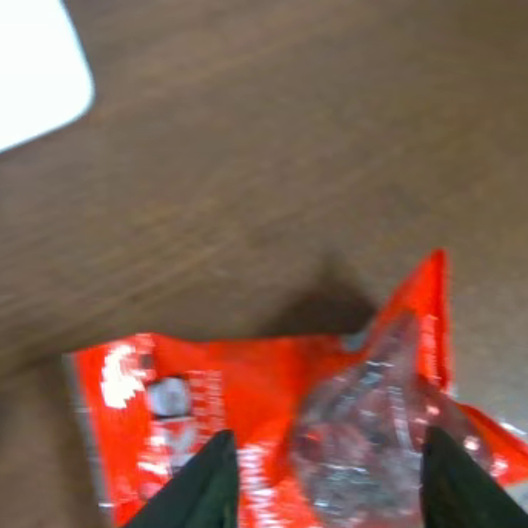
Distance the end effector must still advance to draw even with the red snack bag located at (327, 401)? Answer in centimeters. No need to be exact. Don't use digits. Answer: seven centimetres
